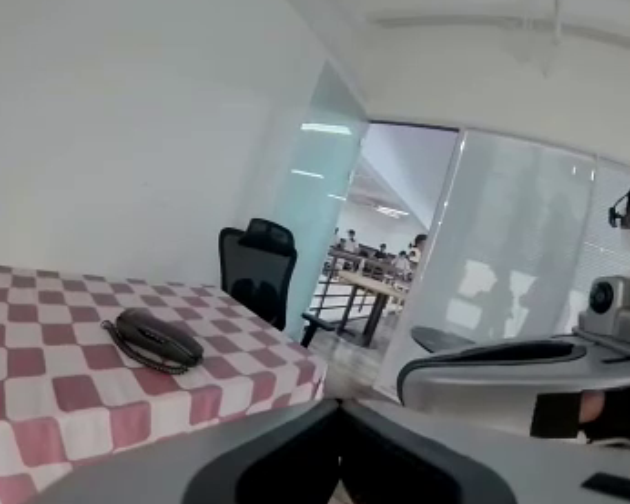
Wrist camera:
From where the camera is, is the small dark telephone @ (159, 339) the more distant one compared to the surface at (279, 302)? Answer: no
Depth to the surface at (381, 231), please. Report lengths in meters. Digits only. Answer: 3.404
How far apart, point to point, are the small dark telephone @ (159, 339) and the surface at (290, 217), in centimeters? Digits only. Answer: 172.2
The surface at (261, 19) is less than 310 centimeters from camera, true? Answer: yes
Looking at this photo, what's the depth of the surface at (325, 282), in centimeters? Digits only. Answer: 333.7
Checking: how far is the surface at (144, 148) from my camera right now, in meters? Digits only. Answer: 1.213
